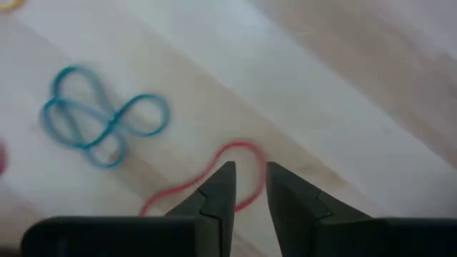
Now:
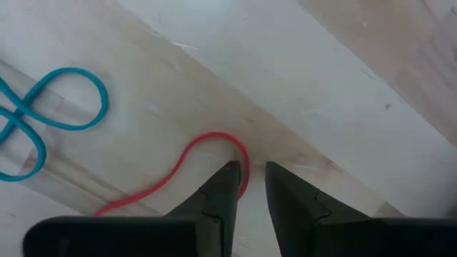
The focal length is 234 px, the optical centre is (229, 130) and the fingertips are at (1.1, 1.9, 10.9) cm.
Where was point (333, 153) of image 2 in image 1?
[336, 166]
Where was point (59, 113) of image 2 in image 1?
[137, 123]
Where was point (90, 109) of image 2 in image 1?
[156, 122]
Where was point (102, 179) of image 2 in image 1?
[160, 173]
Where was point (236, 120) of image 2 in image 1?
[256, 135]
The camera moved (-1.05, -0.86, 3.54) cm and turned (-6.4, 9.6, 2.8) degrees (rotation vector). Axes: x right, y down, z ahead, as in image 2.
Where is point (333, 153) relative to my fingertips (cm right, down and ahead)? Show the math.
Match in image 1: (336, 166)
Lens distortion: small
Corrected for the turn = (336, 166) rotated by (6.4, -9.6, -2.8) degrees = (292, 134)
Disparity in x = 292 - 333 = -41 px
Pixels from centre = 292 - 229 = 63 px
Depth = (focal length × move right - pixels from centre × move ahead) / disparity = (234 × (-1.05) - 63 × 3.54) / (-41) = (-245.7 - 223.02) / (-41) = -468.72 / (-41) = 11.4 cm
Right of the camera = (x - centre x) × depth / focal length = (333 - 229) × 11.4 / 234 = 5.1 cm
Down from the camera = (y - centre y) × depth / focal length = (153 - 130) × 11.4 / 234 = 1.1 cm
From the fingertips = (right, down, depth) - fingertips = (5.1, 1.1, 11.4) - (1.1, 1.9, 10.9) = (4.0, -0.8, 0.5) cm
Between the fingers? maybe
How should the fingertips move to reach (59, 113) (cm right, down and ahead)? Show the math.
Match in image 1: (137, 123)
Lens distortion: small
Corrected for the turn = (137, 123) rotated by (6.4, -9.6, -2.8) degrees = (86, 101)
Disparity in x = 86 - 59 = 27 px
Pixels from centre = 86 - 229 = -143 px
Depth = (focal length × move right - pixels from centre × move ahead) / disparity = (234 × (-1.05) - (-143) × 3.54) / 27 = (-245.7 - (-506.22)) / 27 = 260.52 / 27 = 9.6 cm
Right of the camera = (x - centre x) × depth / focal length = (59 - 229) × 9.6 / 234 = -7.0 cm
Down from the camera = (y - centre y) × depth / focal length = (113 - 130) × 9.6 / 234 = -0.7 cm
From the fingertips = (right, down, depth) - fingertips = (-7.0, -0.7, 9.6) - (1.1, 1.9, 10.9) = (-8.1, -2.6, -1.3) cm
Between the fingers? no
